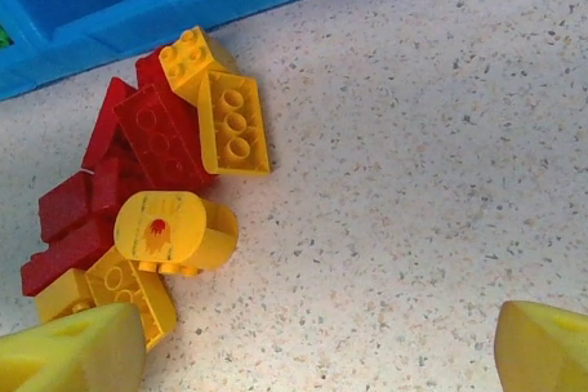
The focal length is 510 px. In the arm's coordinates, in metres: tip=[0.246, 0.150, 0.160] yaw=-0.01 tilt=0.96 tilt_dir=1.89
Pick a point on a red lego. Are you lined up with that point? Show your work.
Red lego: pixel (79, 250)
Where the gripper would land if lowered straight down: (464, 352)
Offset right in the picture: about -0.205 m
Offset up in the picture: about 0.057 m
Picture right, in the arm's axes = (cos(yaw), sin(yaw)) = (cos(-0.01), sin(-0.01)) = (1.000, -0.010)
Picture up, in the arm's axes = (-sin(yaw), cos(yaw)) = (0.010, 1.000)
Move = offset right * picture right + offset up * picture up = -0.205 * (1.000, -0.010) + 0.057 * (0.010, 1.000) = (-0.204, 0.059) m
New position = tip + move = (0.246, 0.150) + (-0.204, 0.059) = (0.042, 0.209) m
Distance to move = sqrt((-0.204)^2 + 0.059^2) = 0.212 m
Lined up (within 0.02 m)? 0.212 >= 0.02, so no
